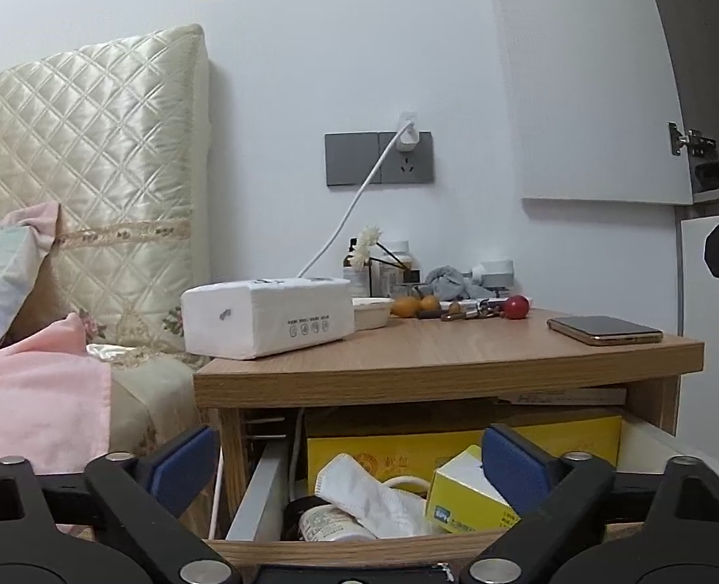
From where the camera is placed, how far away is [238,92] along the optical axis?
2.443 ft

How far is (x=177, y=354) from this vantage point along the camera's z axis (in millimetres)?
628

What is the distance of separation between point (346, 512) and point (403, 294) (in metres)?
0.422

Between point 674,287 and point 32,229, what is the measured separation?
1056 millimetres

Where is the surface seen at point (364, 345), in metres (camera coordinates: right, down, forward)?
(0.005, 0.045, 0.420)

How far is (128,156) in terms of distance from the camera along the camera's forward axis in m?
0.621

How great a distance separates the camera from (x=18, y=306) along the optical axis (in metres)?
0.496

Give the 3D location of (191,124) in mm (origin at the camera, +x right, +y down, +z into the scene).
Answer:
(-241, -243, 655)

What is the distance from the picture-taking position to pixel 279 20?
29.09 inches

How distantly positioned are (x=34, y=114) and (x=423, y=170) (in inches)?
24.68

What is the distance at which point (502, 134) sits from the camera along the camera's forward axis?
0.758 m

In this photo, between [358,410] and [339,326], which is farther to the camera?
[339,326]

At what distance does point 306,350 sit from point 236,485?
122 mm

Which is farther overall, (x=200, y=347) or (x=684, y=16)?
(x=684, y=16)

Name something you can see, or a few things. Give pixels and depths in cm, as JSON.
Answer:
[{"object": "red ball", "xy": [517, 306], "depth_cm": 56.5}, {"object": "crumpled white wrapper", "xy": [368, 494], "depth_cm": 30.9}, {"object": "small bottle", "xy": [328, 524], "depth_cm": 29.3}, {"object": "shallow white dish", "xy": [371, 312], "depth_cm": 53.3}, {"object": "tabletop", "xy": [447, 355], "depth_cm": 35.3}, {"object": "yellow box", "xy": [464, 498], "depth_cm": 27.9}]

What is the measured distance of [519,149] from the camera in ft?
2.445

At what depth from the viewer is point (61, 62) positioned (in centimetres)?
62.2

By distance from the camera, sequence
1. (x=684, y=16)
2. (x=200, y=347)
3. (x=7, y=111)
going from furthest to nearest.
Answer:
(x=684, y=16) > (x=7, y=111) > (x=200, y=347)
